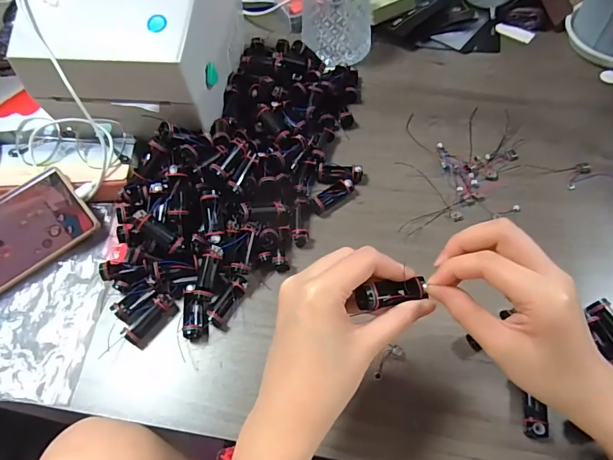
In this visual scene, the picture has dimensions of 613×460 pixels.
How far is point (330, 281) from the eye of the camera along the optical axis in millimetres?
239

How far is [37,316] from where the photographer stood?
1.292 feet

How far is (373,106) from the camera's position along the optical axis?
51.1 centimetres

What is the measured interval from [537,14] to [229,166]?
45.5 cm

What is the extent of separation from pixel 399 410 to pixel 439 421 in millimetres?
32

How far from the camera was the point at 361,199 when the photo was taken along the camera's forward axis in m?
0.439

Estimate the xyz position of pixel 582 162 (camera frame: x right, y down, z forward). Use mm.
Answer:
(294, -71, 446)

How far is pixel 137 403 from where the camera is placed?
34.7 centimetres

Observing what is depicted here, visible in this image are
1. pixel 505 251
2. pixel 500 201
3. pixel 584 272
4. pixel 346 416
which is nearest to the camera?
pixel 505 251

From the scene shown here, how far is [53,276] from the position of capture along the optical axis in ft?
1.352

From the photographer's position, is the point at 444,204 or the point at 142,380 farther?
the point at 444,204

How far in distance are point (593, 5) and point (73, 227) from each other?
62.7 cm

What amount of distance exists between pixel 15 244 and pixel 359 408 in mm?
353

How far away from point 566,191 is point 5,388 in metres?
0.553

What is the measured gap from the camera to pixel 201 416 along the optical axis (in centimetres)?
34.2

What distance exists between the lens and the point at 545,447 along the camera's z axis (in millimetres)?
308

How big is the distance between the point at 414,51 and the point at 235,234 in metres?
0.354

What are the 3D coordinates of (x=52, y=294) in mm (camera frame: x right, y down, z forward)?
(-239, 61, 402)

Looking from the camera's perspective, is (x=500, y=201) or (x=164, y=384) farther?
(x=500, y=201)

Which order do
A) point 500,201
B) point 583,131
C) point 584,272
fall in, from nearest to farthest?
point 584,272
point 500,201
point 583,131

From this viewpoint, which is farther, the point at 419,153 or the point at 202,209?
the point at 419,153

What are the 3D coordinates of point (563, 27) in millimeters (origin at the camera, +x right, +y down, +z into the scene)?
(335, -261, 554)

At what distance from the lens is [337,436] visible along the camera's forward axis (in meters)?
0.319
